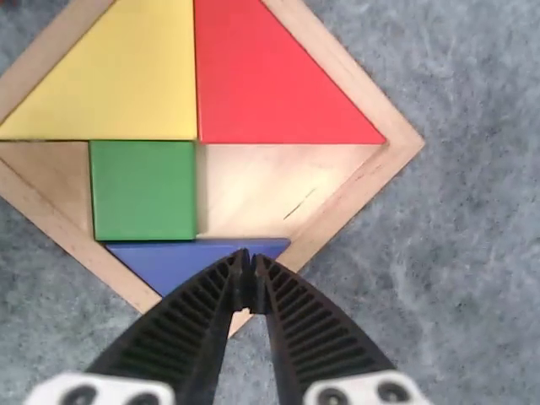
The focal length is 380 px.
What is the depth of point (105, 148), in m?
0.134
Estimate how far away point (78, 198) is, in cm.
13.6
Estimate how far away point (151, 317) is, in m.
0.094
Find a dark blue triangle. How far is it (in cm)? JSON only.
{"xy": [182, 257], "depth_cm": 14.4}
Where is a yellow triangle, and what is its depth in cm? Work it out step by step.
Location: (127, 83)
Edge pixels: (98, 20), (98, 138)
Size in the image = 138 − 20 = 118 px
Physical size ≈ 3.9 cm
Depth = focal length × physical size ÷ size in the image = 380 × 3.9 ÷ 118 = 12.6 cm
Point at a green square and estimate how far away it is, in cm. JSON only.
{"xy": [142, 190], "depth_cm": 13.8}
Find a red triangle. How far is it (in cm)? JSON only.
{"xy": [262, 83], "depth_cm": 13.5}
